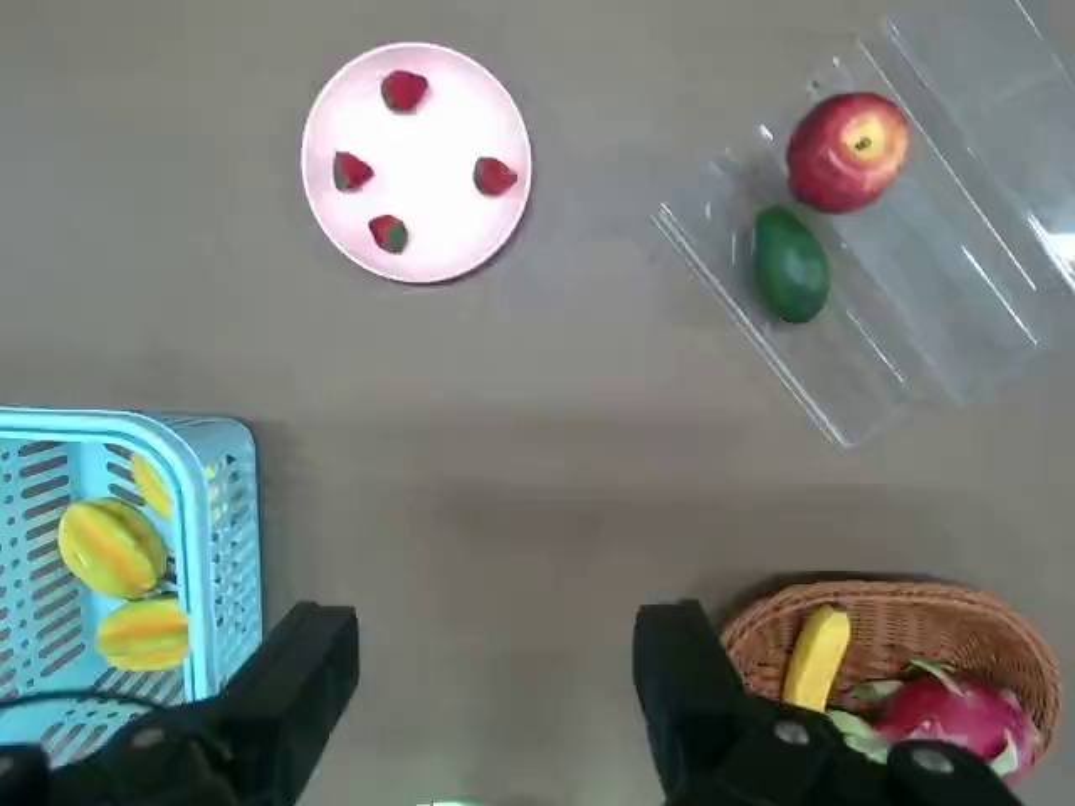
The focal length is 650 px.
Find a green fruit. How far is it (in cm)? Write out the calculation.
Pixel: (790, 259)
Endpoints: (770, 208), (808, 321)
Apparent size = √((808 - 770)² + (321 - 208)²) = 119 px
Actual size ≈ 9.8 cm
Distance from the camera = focal length × actual size / apparent size = 650 × 9.8 / 119 = 53.5 cm
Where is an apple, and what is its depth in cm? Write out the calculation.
Pixel: (849, 146)
Endpoints: (788, 152), (907, 152)
Apparent size = 907 - 788 = 119 px
Actual size ≈ 7.6 cm
Distance from the camera = focal length × actual size / apparent size = 650 × 7.6 / 119 = 41.5 cm
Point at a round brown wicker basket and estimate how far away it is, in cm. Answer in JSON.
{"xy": [958, 625], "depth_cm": 63.9}
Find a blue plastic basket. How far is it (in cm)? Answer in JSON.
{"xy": [61, 457], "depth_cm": 59.3}
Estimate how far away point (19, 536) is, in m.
0.55
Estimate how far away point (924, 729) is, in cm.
58.9
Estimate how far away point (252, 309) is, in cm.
60.1
